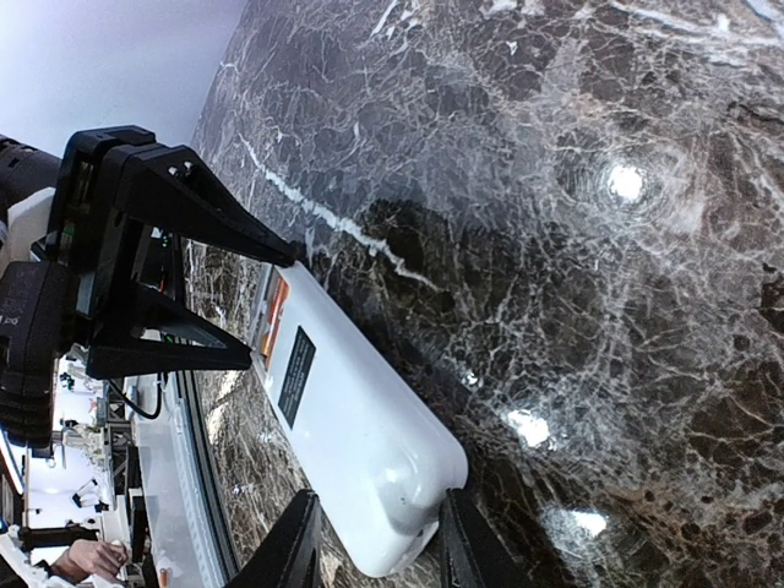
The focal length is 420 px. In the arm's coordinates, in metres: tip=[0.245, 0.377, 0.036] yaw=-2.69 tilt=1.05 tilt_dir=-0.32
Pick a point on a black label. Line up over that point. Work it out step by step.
Black label: at (303, 352)
Going straight down, the gripper lands at: (402, 502)
Gap right in the image ~ -0.054 m
Gap up in the image ~ 0.043 m
Image right, in the arm's axes = (cos(yaw), sin(yaw)) = (cos(-2.69), sin(-2.69)) = (-0.900, -0.436)
Image up, in the arm's axes = (-sin(yaw), cos(yaw)) = (0.436, -0.900)
Move = gap right * image right + gap up * image up = -0.054 * (-0.900, -0.436) + 0.043 * (0.436, -0.900) = (0.067, -0.015) m
Target = tip + move = (0.245, 0.377) + (0.067, -0.015) = (0.312, 0.362) m
Distance to move = sqrt(0.067**2 + (-0.015)**2) = 0.069 m
Lined up before the move (within 0.02 m)? 0.069 >= 0.02, so no
